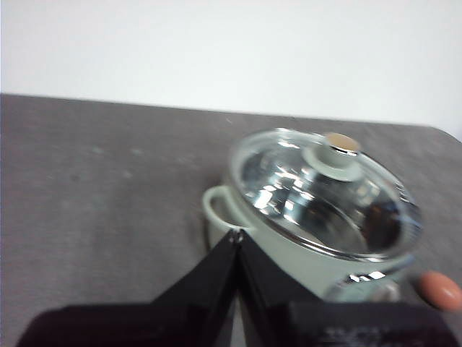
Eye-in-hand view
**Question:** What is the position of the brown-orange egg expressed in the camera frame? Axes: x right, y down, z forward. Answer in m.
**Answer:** 0.278, 0.159, 0.447

